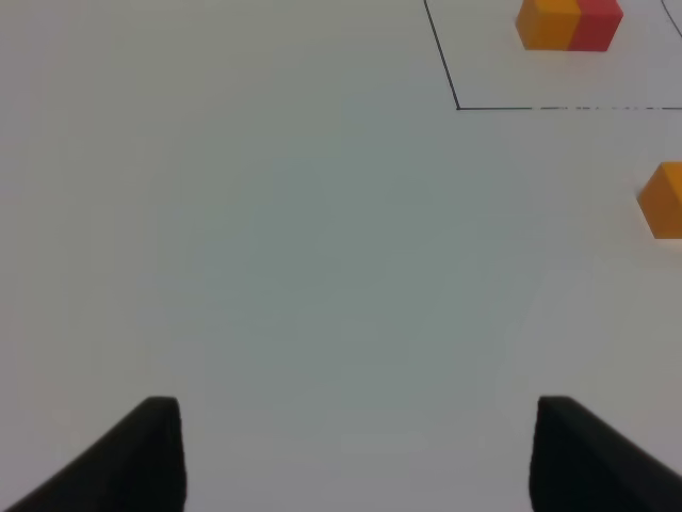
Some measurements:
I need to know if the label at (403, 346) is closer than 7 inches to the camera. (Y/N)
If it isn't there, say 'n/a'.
n/a
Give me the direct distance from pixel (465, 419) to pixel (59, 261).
About 8.8 inches
